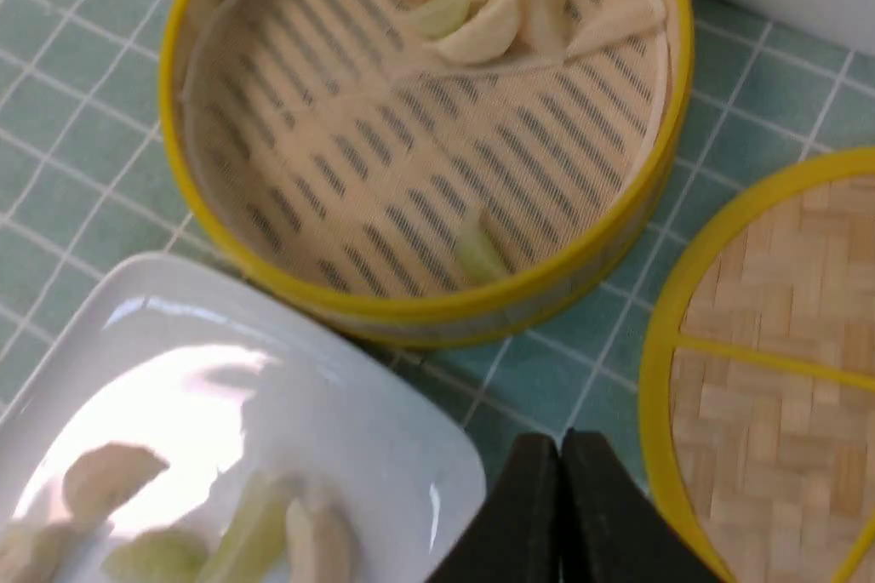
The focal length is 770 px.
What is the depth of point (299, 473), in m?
0.377
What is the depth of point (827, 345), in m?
0.356
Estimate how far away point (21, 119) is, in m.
0.458
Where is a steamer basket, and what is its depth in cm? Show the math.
Pixel: (318, 201)
Edge pixels: (169, 158), (672, 158)
Size in pixels = 672 - 169 = 503 px
Physical size ≈ 23.4 cm
Distance from the camera = focal length * physical size / size in pixels = 770 * 23.4 / 503 = 35.8 cm
